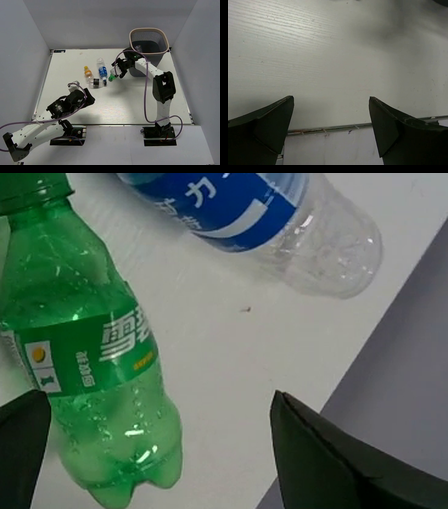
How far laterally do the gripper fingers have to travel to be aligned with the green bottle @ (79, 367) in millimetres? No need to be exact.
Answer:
33 millimeters to the left
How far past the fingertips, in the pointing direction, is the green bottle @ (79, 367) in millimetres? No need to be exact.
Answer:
Approximately 33 millimeters
